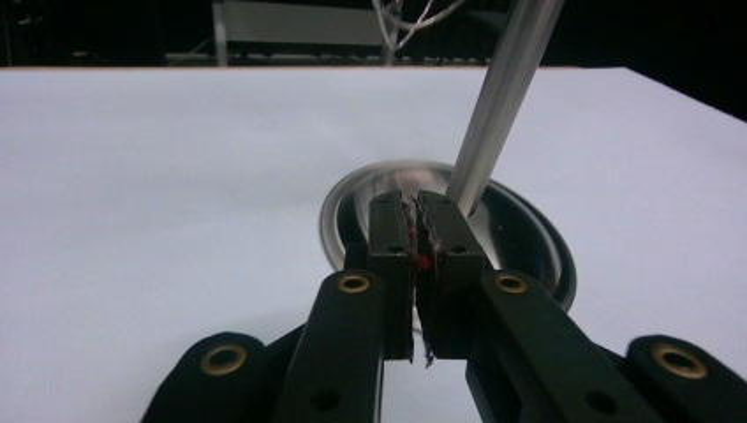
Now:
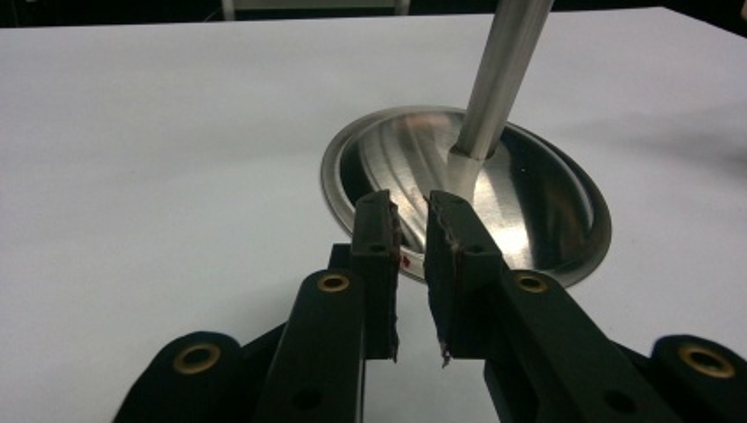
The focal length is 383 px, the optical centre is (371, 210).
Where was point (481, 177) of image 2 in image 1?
hidden
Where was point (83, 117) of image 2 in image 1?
[102, 164]
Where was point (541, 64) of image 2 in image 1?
[520, 120]
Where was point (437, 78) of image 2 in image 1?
[426, 132]
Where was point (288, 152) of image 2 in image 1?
[289, 203]
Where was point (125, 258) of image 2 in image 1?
[144, 303]
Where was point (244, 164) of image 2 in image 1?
[249, 214]
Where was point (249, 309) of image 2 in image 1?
hidden
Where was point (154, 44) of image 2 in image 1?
[165, 93]
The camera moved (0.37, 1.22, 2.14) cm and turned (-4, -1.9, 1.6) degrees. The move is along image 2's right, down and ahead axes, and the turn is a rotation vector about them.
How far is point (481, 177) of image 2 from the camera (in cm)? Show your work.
In image 1: hidden, so can't triangulate
Depth by eye ≈ 18.6 cm
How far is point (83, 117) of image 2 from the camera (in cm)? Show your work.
In image 1: (102, 164)
Lens distortion: small
Corrected for the turn = (102, 164) rotated by (4, 1.9, -1.6) degrees = (116, 145)
Disparity in x = 116 - 83 = 33 px
Pixels from centre = 116 - 371 = -255 px
Depth = (focal length × move right - pixels from centre × move ahead) / disparity = (383 × 0.37 - (-255) × 2.14) / 33 = (141.71 - (-545.7)) / 33 = 687.41 / 33 = 20.8 cm
